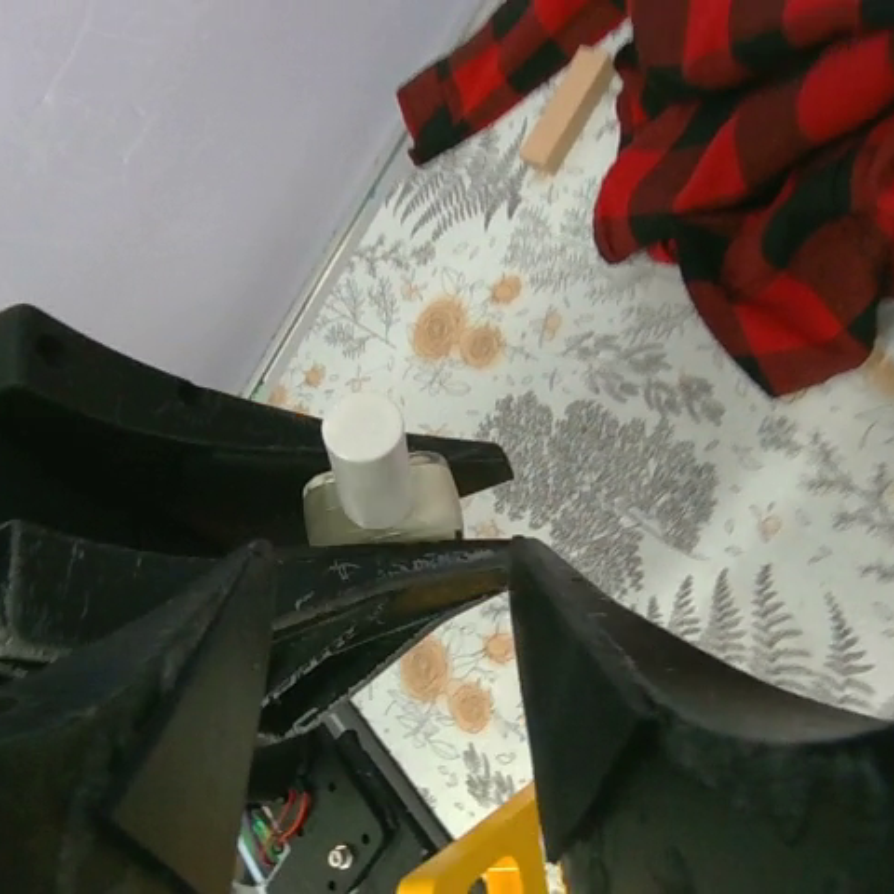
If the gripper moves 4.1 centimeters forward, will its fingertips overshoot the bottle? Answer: Yep.
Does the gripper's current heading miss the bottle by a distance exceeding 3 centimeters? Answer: Nope.
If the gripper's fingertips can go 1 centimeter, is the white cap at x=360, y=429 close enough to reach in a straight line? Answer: Nope.
